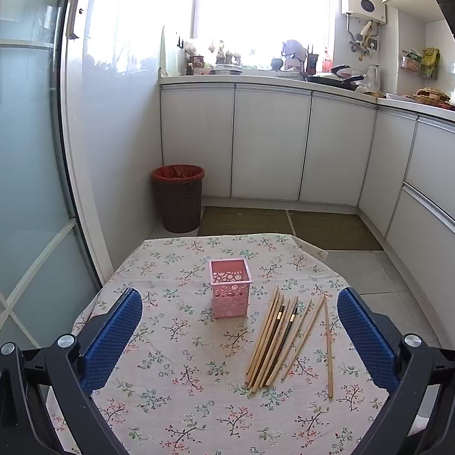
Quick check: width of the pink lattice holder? It measures about 6.9 centimetres.
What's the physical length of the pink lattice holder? Best guess, 11.8 centimetres.
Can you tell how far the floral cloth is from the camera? Somewhere near 30.5 centimetres.
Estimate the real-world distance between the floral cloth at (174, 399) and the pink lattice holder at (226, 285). Around 22.7 centimetres, point to point.
